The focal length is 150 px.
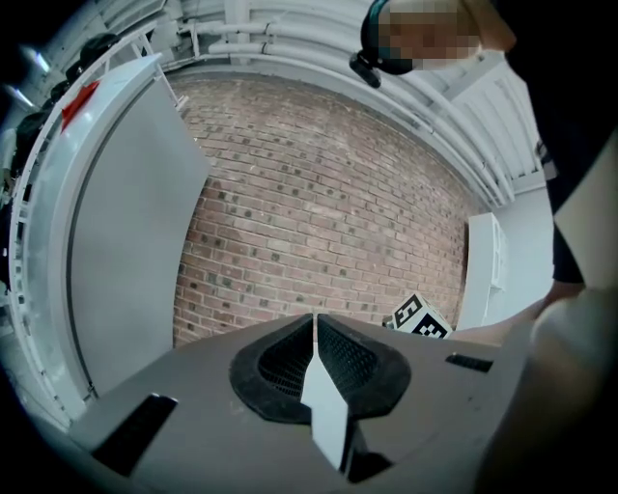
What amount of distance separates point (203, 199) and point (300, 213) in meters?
0.504

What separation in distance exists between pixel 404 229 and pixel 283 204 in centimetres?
76.6

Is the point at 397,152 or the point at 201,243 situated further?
the point at 397,152

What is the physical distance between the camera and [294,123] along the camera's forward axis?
744 mm

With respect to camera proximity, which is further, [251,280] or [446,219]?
[446,219]

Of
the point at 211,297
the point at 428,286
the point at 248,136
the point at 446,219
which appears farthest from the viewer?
the point at 446,219

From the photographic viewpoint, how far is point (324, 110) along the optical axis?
80.1 centimetres

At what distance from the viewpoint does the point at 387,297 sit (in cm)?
80.0

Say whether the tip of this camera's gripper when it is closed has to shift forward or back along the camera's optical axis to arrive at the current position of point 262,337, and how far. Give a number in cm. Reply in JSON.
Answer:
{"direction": "back", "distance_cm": 3.9}

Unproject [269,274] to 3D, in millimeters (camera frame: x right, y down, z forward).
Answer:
(-197, 137, 667)

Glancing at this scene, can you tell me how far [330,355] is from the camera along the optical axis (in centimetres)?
8.9

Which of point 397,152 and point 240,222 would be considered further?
point 397,152

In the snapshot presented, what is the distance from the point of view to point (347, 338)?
7.4 centimetres

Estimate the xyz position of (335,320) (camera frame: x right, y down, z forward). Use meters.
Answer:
(0.017, 0.053, 0.096)

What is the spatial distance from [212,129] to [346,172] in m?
0.847

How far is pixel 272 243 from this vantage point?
67.9 centimetres

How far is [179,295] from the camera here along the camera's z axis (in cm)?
55.8

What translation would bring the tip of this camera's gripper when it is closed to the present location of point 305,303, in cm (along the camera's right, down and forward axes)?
(-3.7, 23.5, 58.5)

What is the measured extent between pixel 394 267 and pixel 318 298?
506mm

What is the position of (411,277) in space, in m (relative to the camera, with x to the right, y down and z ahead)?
(0.668, 0.213, 0.852)

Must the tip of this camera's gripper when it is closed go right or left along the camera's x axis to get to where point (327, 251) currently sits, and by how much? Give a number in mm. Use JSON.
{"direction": "right", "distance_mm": 74}

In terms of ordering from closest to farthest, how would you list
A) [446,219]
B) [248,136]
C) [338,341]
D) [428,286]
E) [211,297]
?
[338,341], [211,297], [248,136], [428,286], [446,219]

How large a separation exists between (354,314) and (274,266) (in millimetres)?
505

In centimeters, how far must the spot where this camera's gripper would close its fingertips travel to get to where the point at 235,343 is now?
6.7

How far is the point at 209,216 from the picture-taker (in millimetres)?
618

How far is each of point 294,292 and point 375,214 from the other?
24.71 inches

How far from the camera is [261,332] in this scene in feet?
0.254
